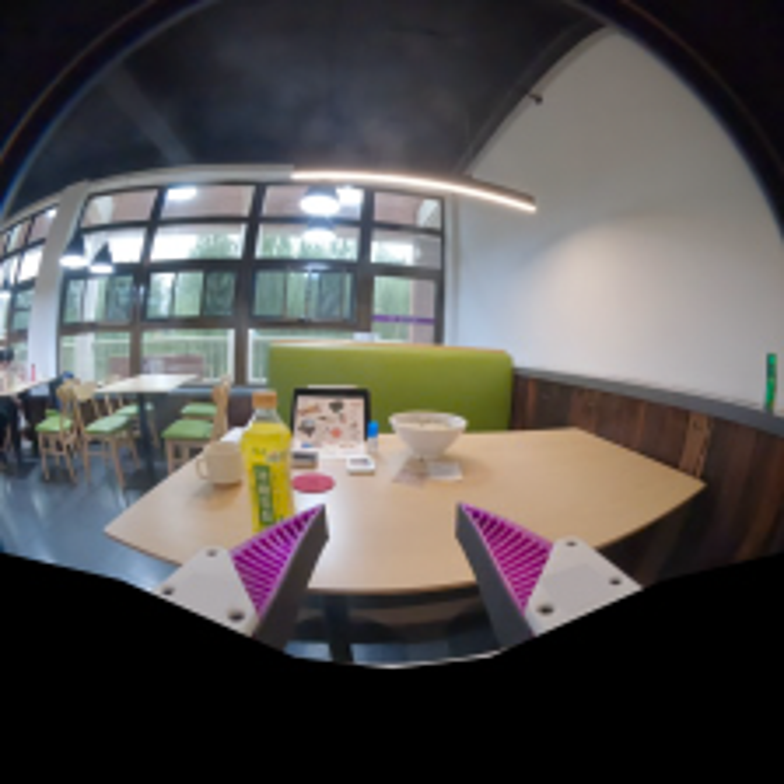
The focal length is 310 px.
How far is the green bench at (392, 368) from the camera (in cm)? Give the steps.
Physical size ≈ 34.4 cm
Edges: (392, 344), (392, 411)
Size in the image = 411 - 344 = 67 px
Distance = focal length * physical size / size in the image = 310 * 34.4 / 67 = 159.2 cm
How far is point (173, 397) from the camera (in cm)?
257.8
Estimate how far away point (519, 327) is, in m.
1.910
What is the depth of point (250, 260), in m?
2.923
